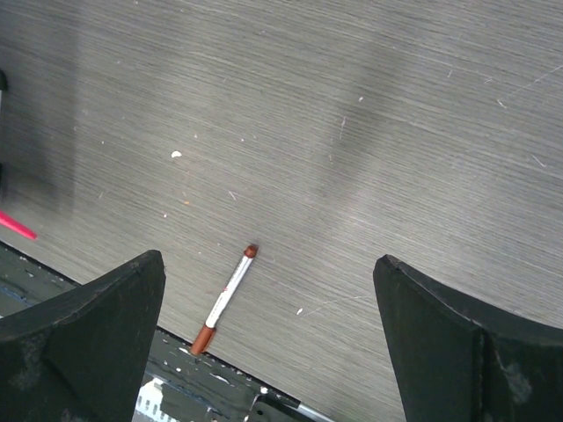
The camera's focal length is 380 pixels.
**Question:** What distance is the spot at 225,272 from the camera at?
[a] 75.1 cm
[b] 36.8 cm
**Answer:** b

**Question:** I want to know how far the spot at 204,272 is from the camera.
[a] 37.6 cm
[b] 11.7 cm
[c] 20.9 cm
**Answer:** a

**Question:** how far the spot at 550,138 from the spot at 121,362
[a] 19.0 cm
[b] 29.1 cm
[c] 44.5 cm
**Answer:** b

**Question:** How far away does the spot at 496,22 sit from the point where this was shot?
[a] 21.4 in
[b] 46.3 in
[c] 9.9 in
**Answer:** c

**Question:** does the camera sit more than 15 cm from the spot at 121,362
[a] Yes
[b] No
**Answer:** b

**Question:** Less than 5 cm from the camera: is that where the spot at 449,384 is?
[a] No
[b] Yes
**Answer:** a

